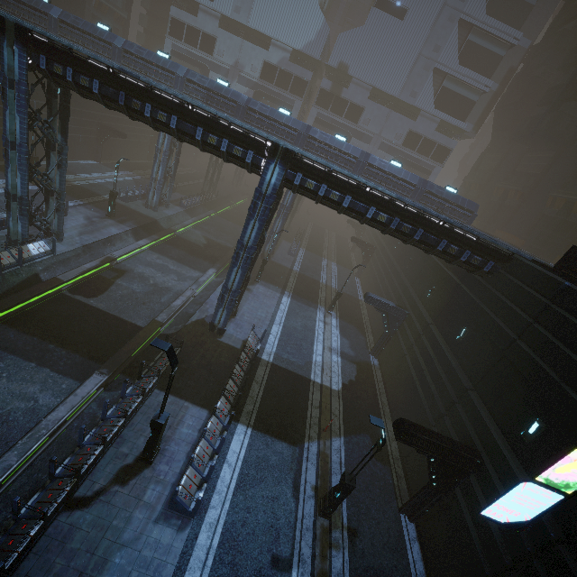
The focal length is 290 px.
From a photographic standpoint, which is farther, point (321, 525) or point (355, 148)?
point (355, 148)

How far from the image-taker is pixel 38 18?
83.7 feet

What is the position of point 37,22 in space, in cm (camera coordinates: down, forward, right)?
(-2372, 2569, -2236)

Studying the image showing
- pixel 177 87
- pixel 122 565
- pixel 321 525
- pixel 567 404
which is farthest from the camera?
pixel 177 87

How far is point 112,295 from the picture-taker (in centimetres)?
1986

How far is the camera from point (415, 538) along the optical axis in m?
12.8

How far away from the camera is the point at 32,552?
819cm

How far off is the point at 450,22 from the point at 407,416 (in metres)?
53.6

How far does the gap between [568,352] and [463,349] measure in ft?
17.5

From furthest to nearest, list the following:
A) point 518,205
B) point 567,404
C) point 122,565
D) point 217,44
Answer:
point 217,44
point 518,205
point 567,404
point 122,565

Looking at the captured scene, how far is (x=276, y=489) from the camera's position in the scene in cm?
1223

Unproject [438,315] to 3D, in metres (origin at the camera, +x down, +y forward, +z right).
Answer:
(1.80, 18.86, 9.81)

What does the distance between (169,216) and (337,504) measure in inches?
1233

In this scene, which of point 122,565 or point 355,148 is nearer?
point 122,565

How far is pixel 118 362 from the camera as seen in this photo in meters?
14.8

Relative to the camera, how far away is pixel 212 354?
17.3 m

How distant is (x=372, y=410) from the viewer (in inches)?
736

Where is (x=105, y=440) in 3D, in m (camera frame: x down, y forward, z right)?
(5.43, 10.32, -6.53)

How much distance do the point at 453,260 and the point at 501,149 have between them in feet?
155

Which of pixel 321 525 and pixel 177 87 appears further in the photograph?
pixel 177 87

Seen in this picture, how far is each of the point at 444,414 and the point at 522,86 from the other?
55202 millimetres

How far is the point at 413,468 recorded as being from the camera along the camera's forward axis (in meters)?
15.2

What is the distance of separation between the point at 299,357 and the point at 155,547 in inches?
499
